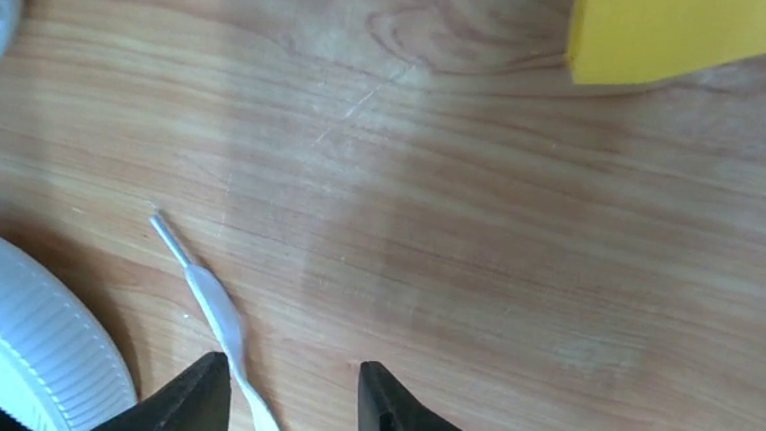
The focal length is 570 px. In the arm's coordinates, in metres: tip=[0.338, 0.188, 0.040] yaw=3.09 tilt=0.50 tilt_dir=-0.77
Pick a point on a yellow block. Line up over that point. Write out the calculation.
Yellow block: at (654, 30)
Spot straight below the gripper: (327, 315)
Offset right in the image ≈ 0.063 m
Offset up in the image ≈ 0.083 m
Image right, in the arm's axes = (cos(yaw), sin(yaw)) = (cos(3.09), sin(3.09)) = (-0.999, 0.052)
Image up, in the arm's axes = (-sin(yaw), cos(yaw)) = (-0.052, -0.999)
Move = offset right · image right + offset up · image up = 0.063 · (-0.999, 0.052) + 0.083 · (-0.052, -0.999) = (-0.067, -0.080) m
New position = tip + move = (0.338, 0.188) + (-0.067, -0.080) = (0.271, 0.108) m
Length of the move = √((-0.067)² + (-0.080)²) = 0.104 m
Lined up to begin with (within 0.02 m)? 0.104 ≥ 0.02, so no
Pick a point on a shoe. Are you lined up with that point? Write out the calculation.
Shoe: at (4, 378)
Spot straight below the gripper: (327, 315)
Offset right in the image ≈ -0.101 m
Offset up in the image ≈ -0.027 m
Image right, in the arm's axes = (cos(yaw), sin(yaw)) = (cos(3.09), sin(3.09)) = (-0.999, 0.052)
Image up, in the arm's axes = (-sin(yaw), cos(yaw)) = (-0.052, -0.999)
Move = offset right · image right + offset up · image up = -0.101 · (-0.999, 0.052) + (-0.027) · (-0.052, -0.999) = (0.102, 0.022) m
New position = tip + move = (0.338, 0.188) + (0.102, 0.022) = (0.440, 0.210) m
Length of the move = √(0.102² + 0.022²) = 0.104 m
Lined up (within 0.02 m)? 0.104 ≥ 0.02, so no
